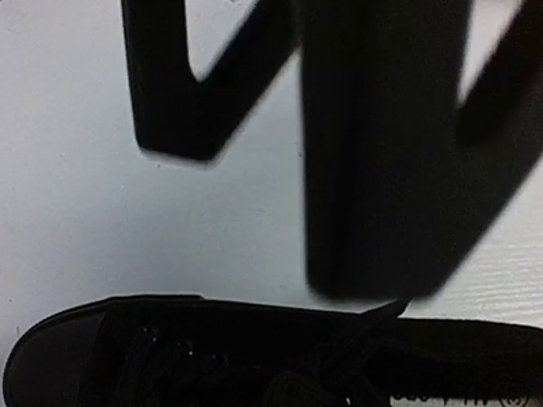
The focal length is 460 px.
Input: Depth order question: does the spot at (208,404) come after the spot at (439,191) going away from the camera?
Output: Yes.
Input: how far away is the spot at (188,189) from the camera in this shot
Output: 27.2 cm.
Input: closer one? the spot at (198,217) / the spot at (221,362)
Output: The spot at (221,362).
Input: The spot at (414,379) — depth?
Output: 15.3 cm.
Input: Compute the depth of the spot at (92,191) in camera coordinates.
Output: 28.6 cm.
Input: How far apart, point to point, are the spot at (221,362) and the spot at (439,191)?
Output: 14.0 cm.
